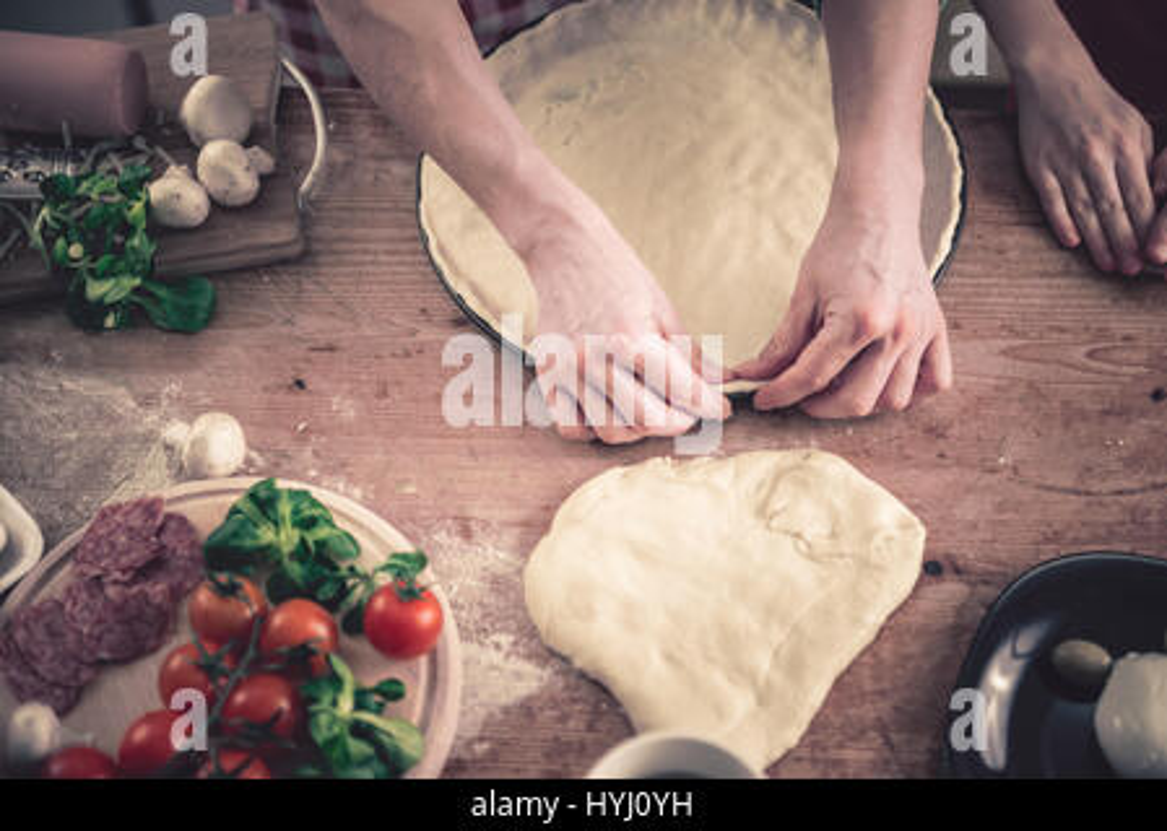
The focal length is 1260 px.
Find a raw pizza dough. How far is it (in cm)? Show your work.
Pixel: (723, 590)
Opposite edges: (531, 611), (916, 564)
Apparent size = √((916 - 531)² + (611 - 564)²) = 388 px
Physical size ≈ 19.2 cm
Distance from the camera = focal length × physical size / apparent size = 1260 × 19.2 / 388 = 62.4 cm
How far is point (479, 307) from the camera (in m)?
0.682
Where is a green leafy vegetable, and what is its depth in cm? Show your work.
Pixel: (113, 253)
Opposite edges: (48, 177), (178, 331)
Apparent size = √((178 - 48)² + (331 - 177)²) = 202 px
Physical size ≈ 10.9 cm
Distance from the camera = focal length × physical size / apparent size = 1260 × 10.9 / 202 = 68.0 cm
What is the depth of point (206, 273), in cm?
71.9
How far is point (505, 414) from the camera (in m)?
0.687
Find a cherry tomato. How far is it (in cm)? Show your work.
Pixel: (300, 632)
Opposite edges: (263, 621), (333, 645)
Apparent size = √((333 - 263)² + (645 - 621)²) = 74 px
Physical size ≈ 3.4 cm
Distance from the camera = focal length × physical size / apparent size = 1260 × 3.4 / 74 = 57.9 cm
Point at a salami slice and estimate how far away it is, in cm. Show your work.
Pixel: (120, 538)
Opposite edges: (79, 572), (162, 505)
Apparent size = √((162 - 79)² + (572 - 505)²) = 107 px
Physical size ≈ 5.3 cm
Distance from the camera = focal length × physical size / apparent size = 1260 × 5.3 / 107 = 62.4 cm
